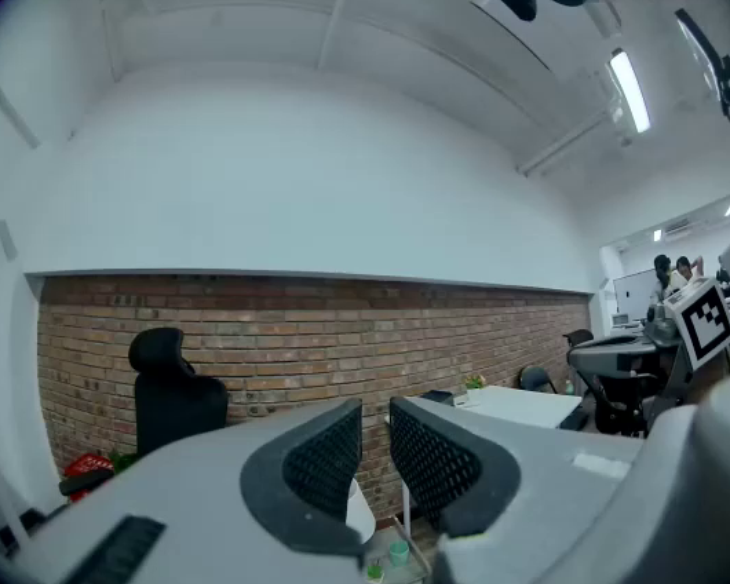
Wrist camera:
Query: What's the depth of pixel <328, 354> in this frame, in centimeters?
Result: 94.4 centimeters
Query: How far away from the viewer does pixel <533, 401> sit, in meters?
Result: 0.789 meters
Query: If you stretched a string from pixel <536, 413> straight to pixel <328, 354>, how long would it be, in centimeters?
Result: 97.9 centimeters
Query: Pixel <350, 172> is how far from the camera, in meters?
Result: 1.039 meters
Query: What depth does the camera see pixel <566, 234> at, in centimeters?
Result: 204.3 centimeters
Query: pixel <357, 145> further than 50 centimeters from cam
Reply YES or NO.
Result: YES
